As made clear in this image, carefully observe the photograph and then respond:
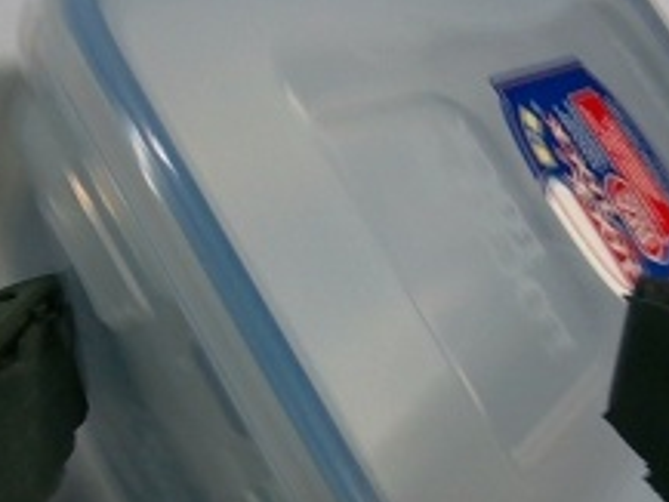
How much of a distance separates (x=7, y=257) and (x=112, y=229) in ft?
0.212

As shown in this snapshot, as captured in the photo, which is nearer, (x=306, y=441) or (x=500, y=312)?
(x=306, y=441)

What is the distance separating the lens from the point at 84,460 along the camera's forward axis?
0.121 m

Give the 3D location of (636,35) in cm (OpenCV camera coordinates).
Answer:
(8.4, -6.0, 19.8)

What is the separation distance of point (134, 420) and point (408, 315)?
42 mm

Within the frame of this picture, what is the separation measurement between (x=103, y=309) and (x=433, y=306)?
4.8cm

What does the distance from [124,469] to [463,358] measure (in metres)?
0.067

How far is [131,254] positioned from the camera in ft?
0.256

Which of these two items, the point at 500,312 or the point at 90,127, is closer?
the point at 90,127

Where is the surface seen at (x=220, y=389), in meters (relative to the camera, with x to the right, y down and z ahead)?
(-0.013, 0.016, 0.077)

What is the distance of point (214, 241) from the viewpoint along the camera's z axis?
0.261 feet

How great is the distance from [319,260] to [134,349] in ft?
0.089

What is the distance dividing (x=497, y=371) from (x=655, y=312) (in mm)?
24

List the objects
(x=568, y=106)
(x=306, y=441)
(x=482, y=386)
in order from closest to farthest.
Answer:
1. (x=306, y=441)
2. (x=482, y=386)
3. (x=568, y=106)

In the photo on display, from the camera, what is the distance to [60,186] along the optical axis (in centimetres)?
8.1

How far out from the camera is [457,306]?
10.4 cm

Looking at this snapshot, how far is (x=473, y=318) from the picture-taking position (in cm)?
10.5

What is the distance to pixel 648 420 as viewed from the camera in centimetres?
9.0

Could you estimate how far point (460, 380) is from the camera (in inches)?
3.87

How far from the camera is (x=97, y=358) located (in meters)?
0.092

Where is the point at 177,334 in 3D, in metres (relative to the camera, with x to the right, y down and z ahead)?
(-0.019, 0.010, 0.077)

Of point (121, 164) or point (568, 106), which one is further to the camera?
point (568, 106)

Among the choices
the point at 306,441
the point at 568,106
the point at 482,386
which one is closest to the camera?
the point at 306,441
